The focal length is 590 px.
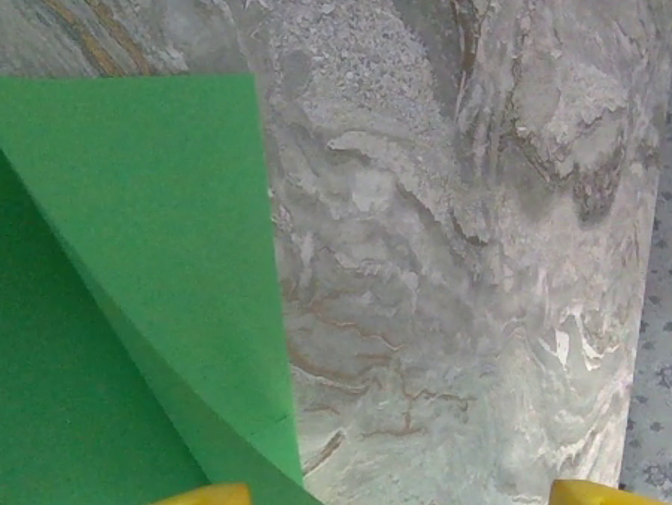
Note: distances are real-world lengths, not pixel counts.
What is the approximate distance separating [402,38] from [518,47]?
0.099 m

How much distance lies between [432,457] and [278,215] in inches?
5.75

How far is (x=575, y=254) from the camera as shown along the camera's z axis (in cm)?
37.9

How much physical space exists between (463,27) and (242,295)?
0.151m

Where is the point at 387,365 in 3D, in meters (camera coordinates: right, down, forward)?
(0.020, 0.043, 0.222)

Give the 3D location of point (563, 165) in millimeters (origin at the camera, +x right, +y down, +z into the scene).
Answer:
(136, -52, 344)

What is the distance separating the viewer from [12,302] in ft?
0.388

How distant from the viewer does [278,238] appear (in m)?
0.174

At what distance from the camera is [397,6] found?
20.7cm

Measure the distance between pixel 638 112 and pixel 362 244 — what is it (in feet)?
1.190

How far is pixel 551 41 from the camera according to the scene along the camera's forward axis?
0.312 meters

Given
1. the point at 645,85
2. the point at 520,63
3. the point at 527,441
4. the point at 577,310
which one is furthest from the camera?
the point at 645,85

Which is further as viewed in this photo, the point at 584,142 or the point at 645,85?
the point at 645,85

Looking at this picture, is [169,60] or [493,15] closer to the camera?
[169,60]

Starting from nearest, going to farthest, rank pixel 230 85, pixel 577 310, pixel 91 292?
1. pixel 91 292
2. pixel 230 85
3. pixel 577 310

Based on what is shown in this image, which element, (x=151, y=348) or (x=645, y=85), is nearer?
(x=151, y=348)

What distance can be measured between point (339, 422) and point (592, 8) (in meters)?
0.300

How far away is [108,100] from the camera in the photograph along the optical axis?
0.131m

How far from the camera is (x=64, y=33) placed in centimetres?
12.5

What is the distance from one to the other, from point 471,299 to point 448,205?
5.1 centimetres

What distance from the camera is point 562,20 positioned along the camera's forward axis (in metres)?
0.320

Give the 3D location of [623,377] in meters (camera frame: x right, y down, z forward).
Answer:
(0.270, 0.117, 0.521)

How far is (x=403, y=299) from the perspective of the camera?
0.746 feet
